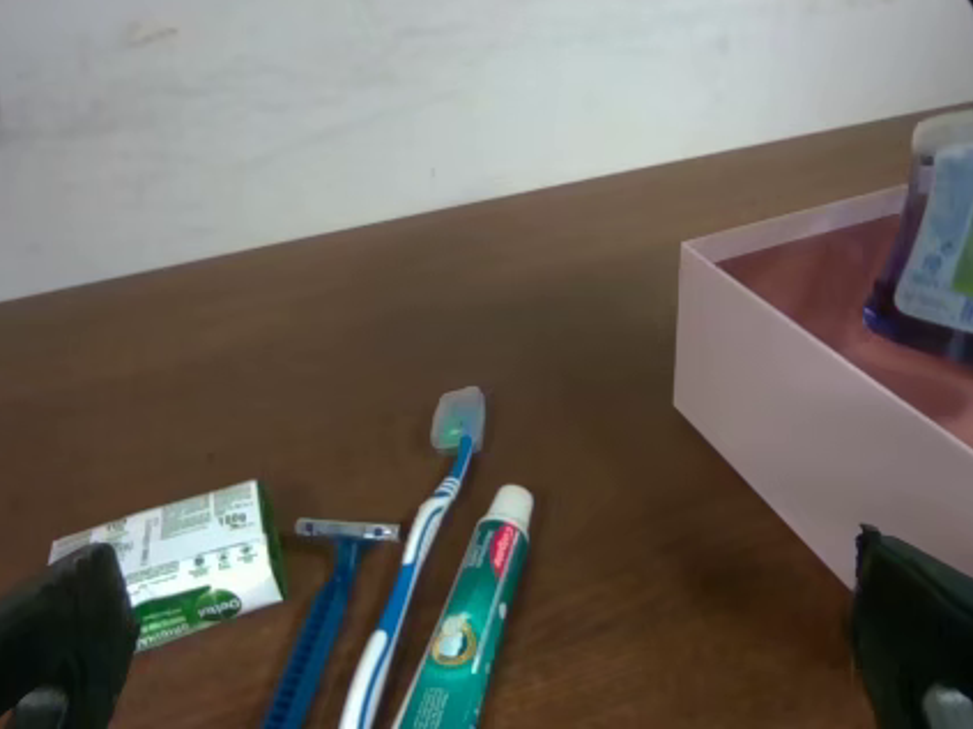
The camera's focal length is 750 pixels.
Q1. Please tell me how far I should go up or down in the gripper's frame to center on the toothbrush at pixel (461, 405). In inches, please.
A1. The gripper should go 5.3 inches down.

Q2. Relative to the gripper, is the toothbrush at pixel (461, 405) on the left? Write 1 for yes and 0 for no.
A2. 1

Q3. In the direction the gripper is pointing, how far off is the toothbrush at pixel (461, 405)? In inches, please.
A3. It's 9.8 inches.

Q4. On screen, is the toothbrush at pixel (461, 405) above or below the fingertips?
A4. In the image, the toothbrush at pixel (461, 405) is above the fingertips.

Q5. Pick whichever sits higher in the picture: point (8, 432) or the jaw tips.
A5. Point (8, 432) is higher in the picture.

